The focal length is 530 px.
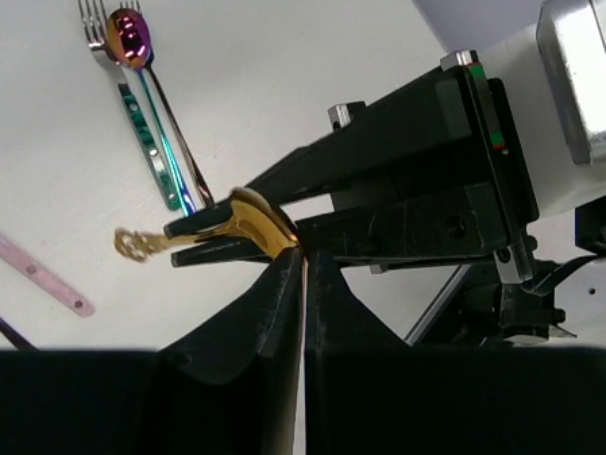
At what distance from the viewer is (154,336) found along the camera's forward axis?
1.544ft

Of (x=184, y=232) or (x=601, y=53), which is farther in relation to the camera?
(x=184, y=232)

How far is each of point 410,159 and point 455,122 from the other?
0.02 metres

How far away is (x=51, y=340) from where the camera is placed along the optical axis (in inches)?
17.04

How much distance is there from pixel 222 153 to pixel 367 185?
35.2 centimetres

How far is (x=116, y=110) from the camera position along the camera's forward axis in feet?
1.61

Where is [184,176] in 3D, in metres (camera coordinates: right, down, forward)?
(-0.113, -0.050, 0.510)

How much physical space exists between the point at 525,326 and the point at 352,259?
1.343 feet

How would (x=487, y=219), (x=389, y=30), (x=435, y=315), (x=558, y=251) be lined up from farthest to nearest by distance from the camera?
(x=558, y=251)
(x=389, y=30)
(x=435, y=315)
(x=487, y=219)

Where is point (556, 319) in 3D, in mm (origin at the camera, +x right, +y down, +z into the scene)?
(244, 88, 499)

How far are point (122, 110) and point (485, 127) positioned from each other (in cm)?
40.8

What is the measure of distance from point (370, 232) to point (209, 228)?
6.0 centimetres

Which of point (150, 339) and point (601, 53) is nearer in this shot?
point (601, 53)

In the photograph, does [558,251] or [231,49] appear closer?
[231,49]

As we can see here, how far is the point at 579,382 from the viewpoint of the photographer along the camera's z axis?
0.03m

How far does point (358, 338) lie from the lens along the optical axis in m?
0.08

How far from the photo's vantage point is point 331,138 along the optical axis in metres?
0.18

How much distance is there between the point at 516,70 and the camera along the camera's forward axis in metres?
0.16

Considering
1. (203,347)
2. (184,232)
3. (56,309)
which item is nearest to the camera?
(203,347)

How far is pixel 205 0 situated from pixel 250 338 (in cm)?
55.0

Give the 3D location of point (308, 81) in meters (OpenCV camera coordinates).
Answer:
(0.007, -0.169, 0.603)

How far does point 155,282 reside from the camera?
0.48m

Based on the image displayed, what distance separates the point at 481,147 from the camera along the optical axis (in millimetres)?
163
